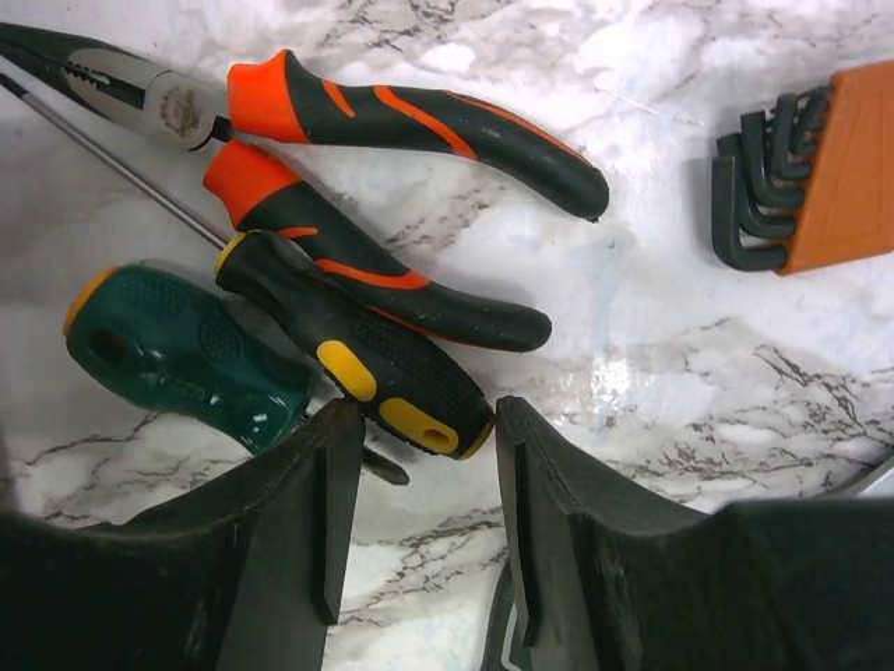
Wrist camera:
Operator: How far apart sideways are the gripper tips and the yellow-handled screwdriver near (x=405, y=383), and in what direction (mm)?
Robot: left by 5 millimetres
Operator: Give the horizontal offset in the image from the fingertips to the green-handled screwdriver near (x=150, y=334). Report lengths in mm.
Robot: left by 65 millimetres
